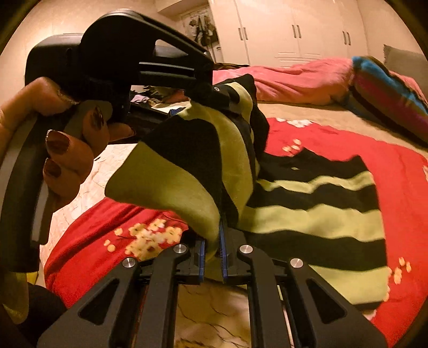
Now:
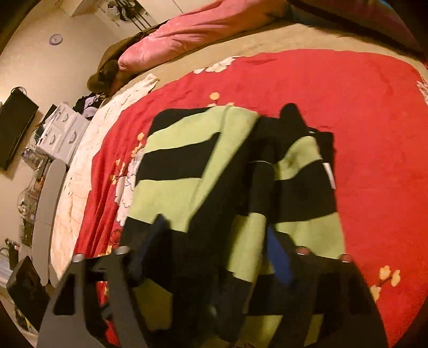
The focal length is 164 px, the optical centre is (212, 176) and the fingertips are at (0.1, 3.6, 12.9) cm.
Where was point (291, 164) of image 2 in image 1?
[359, 182]
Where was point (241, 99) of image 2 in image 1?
[318, 151]
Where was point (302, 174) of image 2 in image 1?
[366, 188]
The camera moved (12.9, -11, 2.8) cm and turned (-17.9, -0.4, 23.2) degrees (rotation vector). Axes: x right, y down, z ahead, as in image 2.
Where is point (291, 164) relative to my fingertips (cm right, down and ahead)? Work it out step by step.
Match in image 1: (359, 182)
Lens distortion: too large to triangulate
Depth by eye ≈ 12.1 cm
Right of the camera ≈ 6.4 cm
Down from the camera ≈ -0.9 cm
Offset = (right, down, depth) - fingertips = (6.4, -0.9, 12.1) - (0.1, 3.6, 12.9) = (6.3, -4.5, -0.8) cm
Would closing now pinch that exact spot? no
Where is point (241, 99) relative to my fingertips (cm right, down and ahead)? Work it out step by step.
Match in image 1: (318, 151)
Lens distortion: too large to triangulate
Depth by eye ≈ 22.5 cm
Right of the camera ≈ 4.3 cm
Down from the camera ≈ -11.5 cm
Offset = (right, down, depth) - fingertips = (4.3, -11.5, 22.5) - (0.1, 3.6, 12.9) = (4.2, -15.1, 9.6) cm
Would closing now pinch that exact spot? no
